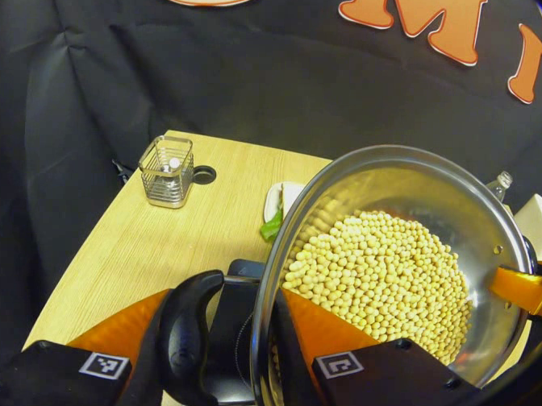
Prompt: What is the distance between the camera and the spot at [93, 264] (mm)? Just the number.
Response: 318

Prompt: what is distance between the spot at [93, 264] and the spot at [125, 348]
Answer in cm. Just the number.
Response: 32.5

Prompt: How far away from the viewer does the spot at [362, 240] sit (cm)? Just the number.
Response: 22.7

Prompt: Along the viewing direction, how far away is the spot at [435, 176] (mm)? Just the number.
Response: 217

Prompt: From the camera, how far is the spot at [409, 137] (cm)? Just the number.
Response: 58.4

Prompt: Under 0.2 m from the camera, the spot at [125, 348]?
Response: yes

